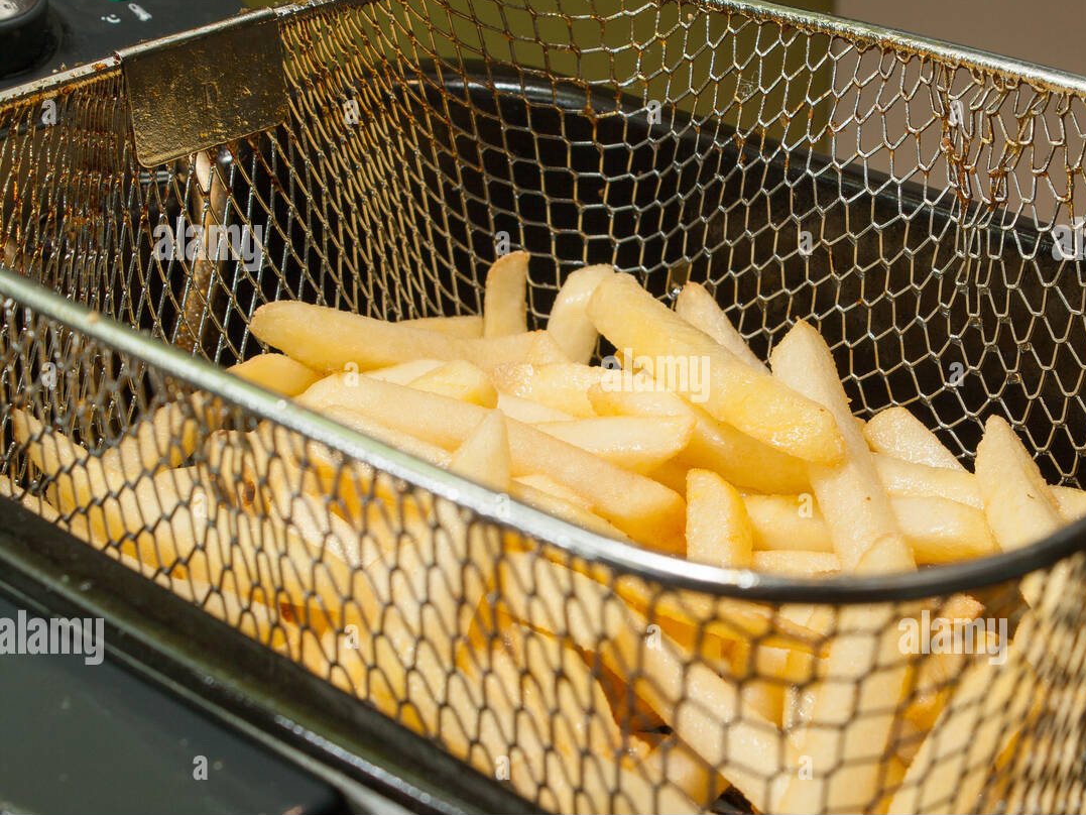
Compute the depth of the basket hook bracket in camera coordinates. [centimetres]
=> 51.9 centimeters.
